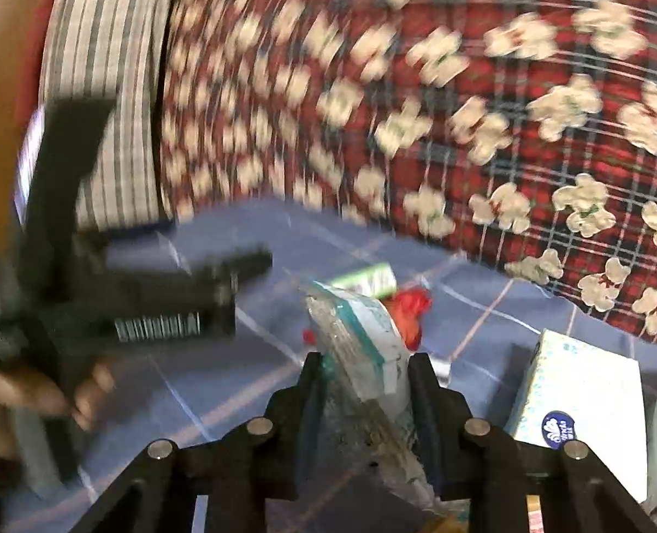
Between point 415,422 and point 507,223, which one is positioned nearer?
point 415,422

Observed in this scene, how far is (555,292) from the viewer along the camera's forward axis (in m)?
0.348

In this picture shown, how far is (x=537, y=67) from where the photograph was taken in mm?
255

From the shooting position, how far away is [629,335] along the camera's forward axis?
0.899 ft

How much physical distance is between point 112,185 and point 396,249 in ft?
2.760

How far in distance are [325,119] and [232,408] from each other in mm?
417

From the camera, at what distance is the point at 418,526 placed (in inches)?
5.40

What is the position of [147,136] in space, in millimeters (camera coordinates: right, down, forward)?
(-522, -368, 805)

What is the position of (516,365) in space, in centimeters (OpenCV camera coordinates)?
(16.1, 8.6, 24.9)

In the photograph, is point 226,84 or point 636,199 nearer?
point 636,199

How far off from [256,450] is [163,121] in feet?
3.242

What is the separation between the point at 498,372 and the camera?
243 millimetres

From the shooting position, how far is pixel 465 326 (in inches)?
11.77

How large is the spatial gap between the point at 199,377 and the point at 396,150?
0.352 m

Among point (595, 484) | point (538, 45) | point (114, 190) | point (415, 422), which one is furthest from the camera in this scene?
point (114, 190)

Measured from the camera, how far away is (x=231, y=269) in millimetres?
160

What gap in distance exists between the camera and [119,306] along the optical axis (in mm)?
112

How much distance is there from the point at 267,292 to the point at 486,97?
31.9cm

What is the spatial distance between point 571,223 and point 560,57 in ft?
0.617

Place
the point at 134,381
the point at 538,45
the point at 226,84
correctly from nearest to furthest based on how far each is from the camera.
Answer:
the point at 134,381 < the point at 538,45 < the point at 226,84

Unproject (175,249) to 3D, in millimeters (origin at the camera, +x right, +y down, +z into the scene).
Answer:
(-203, -24, 413)

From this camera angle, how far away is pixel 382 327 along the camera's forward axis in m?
0.113

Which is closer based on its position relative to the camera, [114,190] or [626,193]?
[626,193]
